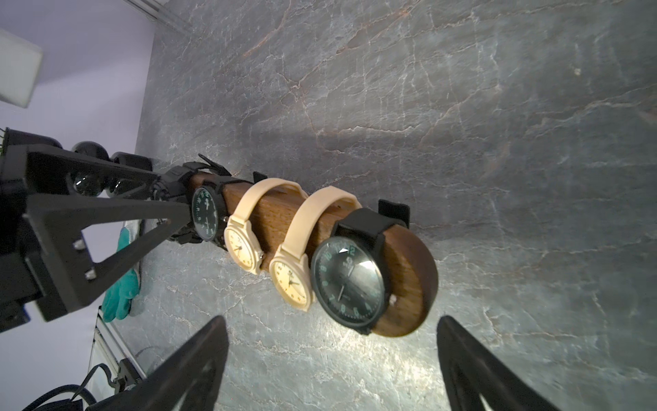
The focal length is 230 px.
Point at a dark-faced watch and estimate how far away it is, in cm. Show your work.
Position in the image: (350, 274)
Opposite edges: (312, 257), (389, 277)
Apparent span = √((389 - 312)² + (277 - 257)²) = 80 px
True span ≈ 3.7 cm
Depth = focal length · true span / apparent span = 230 · 3.7 / 80 = 10.6 cm
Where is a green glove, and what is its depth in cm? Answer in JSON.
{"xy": [124, 290], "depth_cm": 44.3}
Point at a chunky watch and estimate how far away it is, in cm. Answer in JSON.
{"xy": [288, 266], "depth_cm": 12.1}
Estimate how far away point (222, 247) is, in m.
0.179
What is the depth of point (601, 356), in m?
0.119
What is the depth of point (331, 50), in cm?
24.0
